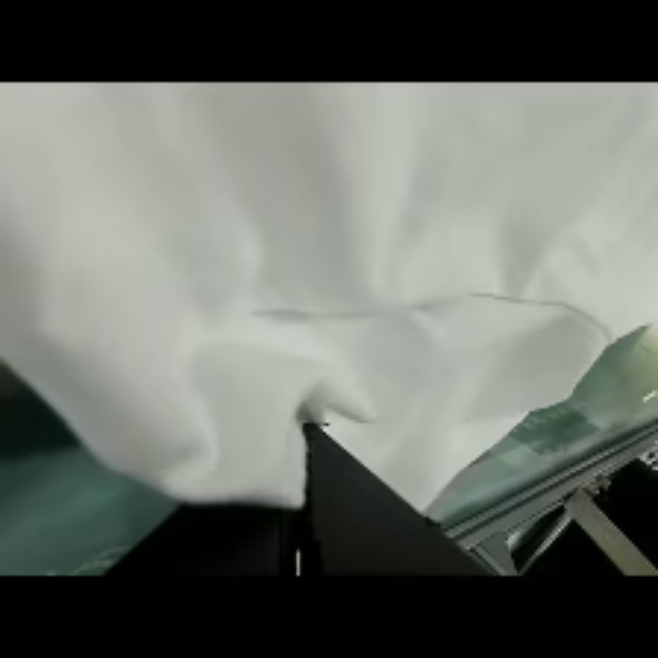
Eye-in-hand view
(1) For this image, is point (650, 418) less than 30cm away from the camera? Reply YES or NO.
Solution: NO
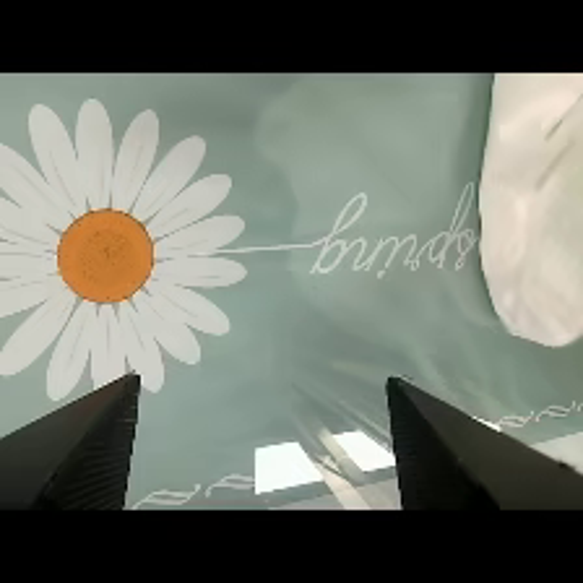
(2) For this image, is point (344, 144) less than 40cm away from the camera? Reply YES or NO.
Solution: YES
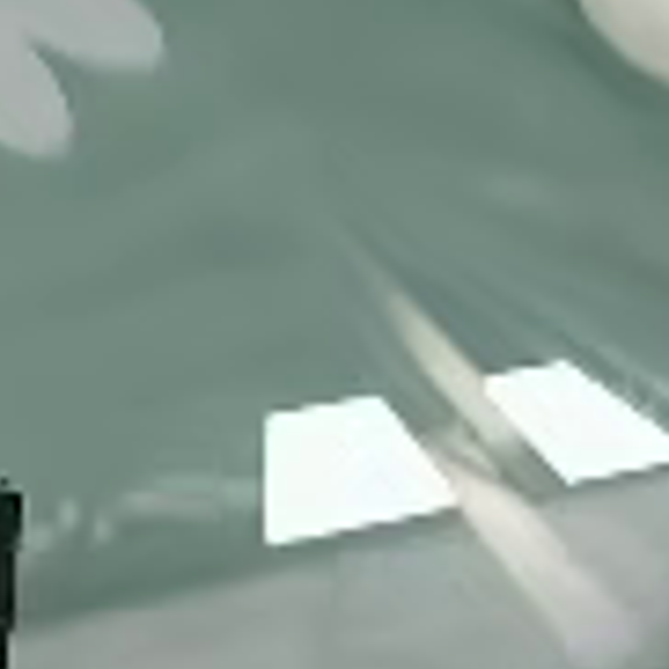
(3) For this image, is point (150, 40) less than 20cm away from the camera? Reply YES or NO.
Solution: NO
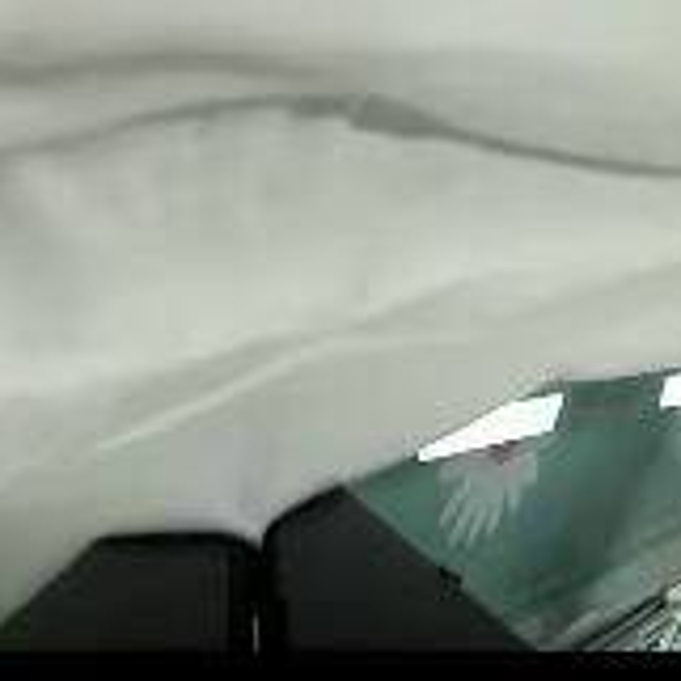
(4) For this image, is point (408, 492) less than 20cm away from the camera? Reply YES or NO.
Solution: NO
